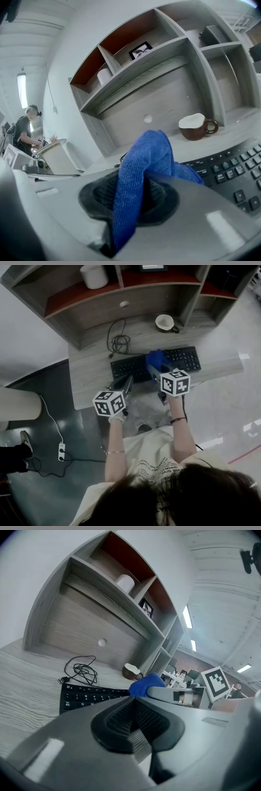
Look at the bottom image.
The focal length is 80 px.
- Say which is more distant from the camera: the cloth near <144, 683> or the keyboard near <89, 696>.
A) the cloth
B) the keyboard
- A)
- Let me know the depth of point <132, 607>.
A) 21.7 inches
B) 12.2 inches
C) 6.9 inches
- B)
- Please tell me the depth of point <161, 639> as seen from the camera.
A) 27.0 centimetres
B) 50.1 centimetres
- B)
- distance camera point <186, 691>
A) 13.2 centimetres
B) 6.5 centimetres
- A)
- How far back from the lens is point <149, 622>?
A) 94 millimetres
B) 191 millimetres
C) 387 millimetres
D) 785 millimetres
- C)
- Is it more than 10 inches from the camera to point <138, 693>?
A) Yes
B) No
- B)
